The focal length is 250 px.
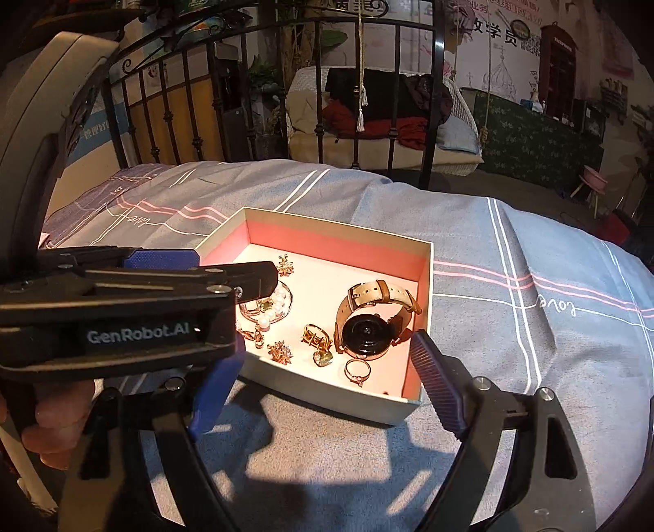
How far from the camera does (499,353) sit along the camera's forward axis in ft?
0.543

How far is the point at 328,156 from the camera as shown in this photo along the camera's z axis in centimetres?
116.3

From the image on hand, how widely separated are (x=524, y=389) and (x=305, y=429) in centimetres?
16.9

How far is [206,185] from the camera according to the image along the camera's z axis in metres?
0.398

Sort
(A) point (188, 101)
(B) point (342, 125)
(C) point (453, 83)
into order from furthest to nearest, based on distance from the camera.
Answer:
(C) point (453, 83)
(B) point (342, 125)
(A) point (188, 101)

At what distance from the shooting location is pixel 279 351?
180 mm

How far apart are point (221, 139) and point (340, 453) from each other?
90.8cm

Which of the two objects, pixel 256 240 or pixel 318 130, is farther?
pixel 318 130

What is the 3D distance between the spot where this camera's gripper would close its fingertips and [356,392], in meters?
0.034

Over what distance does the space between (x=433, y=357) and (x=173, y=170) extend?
623 mm

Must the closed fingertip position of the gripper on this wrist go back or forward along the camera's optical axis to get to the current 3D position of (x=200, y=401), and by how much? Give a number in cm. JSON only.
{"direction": "back", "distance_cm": 6.6}

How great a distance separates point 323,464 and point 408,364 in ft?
0.315

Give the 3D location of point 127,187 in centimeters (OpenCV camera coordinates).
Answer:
(-52.3, -20.3, 48.7)

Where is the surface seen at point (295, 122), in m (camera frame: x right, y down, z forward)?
(-0.171, -0.796, 1.245)

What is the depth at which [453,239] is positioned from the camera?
28.5cm

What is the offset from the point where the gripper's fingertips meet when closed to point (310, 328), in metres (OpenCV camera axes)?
(-0.014, 0.016, 0.072)

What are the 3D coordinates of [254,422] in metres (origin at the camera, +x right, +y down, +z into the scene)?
(-0.047, 0.104, 0.137)

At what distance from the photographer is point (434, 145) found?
671 mm

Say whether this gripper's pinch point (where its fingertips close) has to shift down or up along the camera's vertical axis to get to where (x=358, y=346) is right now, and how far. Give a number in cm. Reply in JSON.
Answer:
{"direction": "down", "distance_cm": 2.4}

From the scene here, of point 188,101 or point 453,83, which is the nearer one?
point 188,101

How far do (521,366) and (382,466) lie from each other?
0.136 metres

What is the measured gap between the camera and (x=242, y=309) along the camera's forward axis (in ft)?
0.697

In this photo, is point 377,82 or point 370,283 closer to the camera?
point 370,283

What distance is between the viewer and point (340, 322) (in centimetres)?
17.2

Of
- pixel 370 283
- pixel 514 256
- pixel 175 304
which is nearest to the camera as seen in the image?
pixel 175 304

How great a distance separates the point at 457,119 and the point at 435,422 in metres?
1.602

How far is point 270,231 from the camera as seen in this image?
26.7 centimetres
